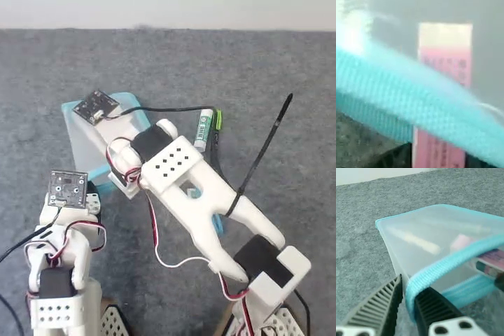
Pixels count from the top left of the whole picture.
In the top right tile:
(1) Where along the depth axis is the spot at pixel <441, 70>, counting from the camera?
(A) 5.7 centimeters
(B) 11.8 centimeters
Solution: (B) 11.8 centimeters
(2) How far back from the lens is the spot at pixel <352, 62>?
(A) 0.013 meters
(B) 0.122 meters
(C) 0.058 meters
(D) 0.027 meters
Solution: (B) 0.122 meters
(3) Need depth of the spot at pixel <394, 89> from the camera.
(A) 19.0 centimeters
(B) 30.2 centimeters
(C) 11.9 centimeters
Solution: (C) 11.9 centimeters
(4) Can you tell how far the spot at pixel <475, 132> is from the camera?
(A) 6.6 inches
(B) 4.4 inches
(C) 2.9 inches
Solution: (B) 4.4 inches
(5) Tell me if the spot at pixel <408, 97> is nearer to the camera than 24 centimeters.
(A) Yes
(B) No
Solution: (A) Yes
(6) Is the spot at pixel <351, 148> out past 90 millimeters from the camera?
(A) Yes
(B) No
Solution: (A) Yes
